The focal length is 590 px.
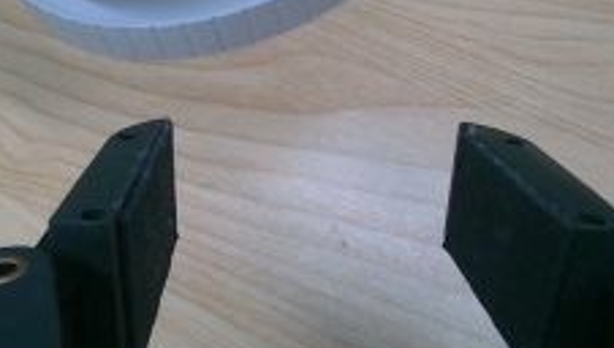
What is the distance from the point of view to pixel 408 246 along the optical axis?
0.150 meters

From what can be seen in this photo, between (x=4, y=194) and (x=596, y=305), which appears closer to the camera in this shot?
(x=596, y=305)

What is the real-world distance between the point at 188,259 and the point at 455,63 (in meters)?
0.096

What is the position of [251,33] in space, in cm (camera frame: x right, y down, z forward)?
(-1.8, -4.5, 18.8)

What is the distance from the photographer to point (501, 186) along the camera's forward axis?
91mm

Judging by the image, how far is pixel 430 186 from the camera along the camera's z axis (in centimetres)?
15.8

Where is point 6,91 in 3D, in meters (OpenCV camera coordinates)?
(-0.104, -0.029, 0.196)

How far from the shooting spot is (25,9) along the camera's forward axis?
21.7 centimetres

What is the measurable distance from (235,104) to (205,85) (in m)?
0.014

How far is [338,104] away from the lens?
175 mm

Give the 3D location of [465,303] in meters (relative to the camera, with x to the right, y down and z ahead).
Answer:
(0.037, 0.030, 0.142)

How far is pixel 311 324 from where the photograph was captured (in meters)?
0.143

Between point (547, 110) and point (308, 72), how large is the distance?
69 millimetres

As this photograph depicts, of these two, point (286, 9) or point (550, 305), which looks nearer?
point (550, 305)

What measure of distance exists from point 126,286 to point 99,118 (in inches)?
4.75

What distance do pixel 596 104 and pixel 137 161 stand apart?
0.427 feet

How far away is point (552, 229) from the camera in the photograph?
0.256 feet

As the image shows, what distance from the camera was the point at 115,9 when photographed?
0.622 feet

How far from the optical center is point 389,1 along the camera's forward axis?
194mm

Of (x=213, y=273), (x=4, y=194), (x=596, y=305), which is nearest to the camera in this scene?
(x=596, y=305)

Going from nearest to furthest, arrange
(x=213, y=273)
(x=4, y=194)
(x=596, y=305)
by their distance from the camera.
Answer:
1. (x=596, y=305)
2. (x=213, y=273)
3. (x=4, y=194)
